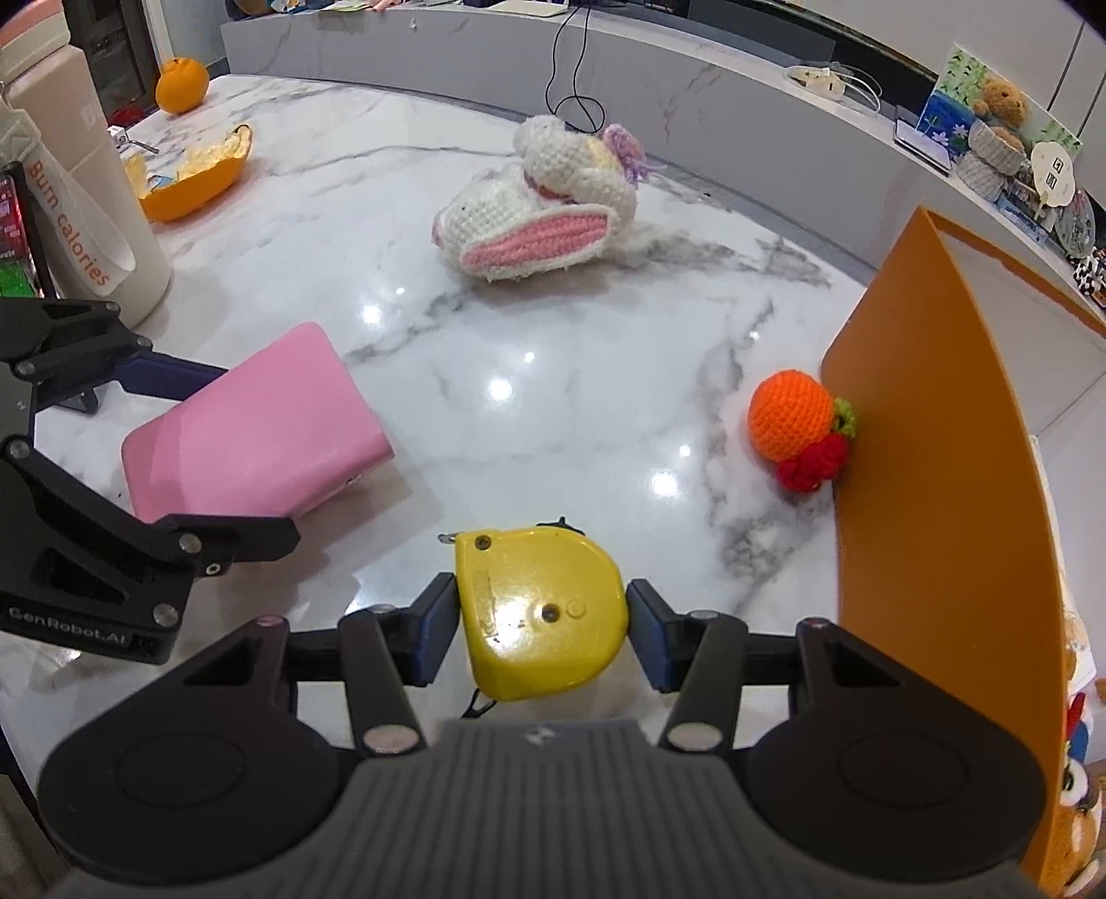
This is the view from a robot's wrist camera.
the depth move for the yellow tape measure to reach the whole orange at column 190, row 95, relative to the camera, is farther
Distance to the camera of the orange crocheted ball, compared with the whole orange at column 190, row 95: closer.
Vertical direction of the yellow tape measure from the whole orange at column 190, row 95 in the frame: down
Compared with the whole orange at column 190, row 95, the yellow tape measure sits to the right in the photo.
